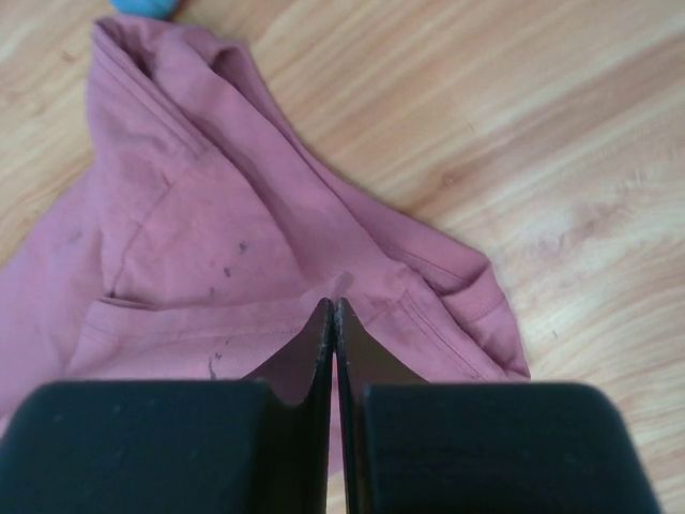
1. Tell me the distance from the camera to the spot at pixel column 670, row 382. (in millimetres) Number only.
203
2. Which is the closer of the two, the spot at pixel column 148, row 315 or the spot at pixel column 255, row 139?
spot at pixel column 255, row 139
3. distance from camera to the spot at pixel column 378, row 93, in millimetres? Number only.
211
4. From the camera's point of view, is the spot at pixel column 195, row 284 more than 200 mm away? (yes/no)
Yes
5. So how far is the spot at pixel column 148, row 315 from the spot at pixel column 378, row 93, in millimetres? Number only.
191
